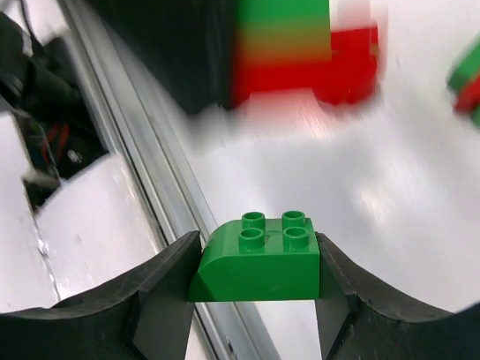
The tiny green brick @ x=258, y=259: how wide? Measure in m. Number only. 0.041
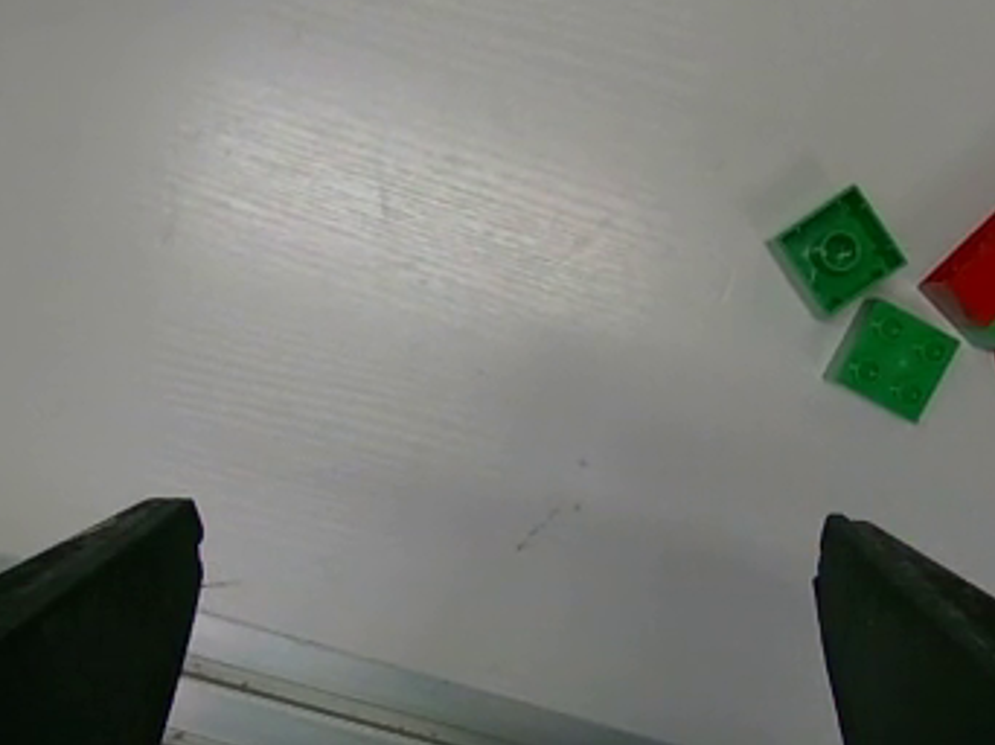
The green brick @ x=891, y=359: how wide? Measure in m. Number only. 0.034
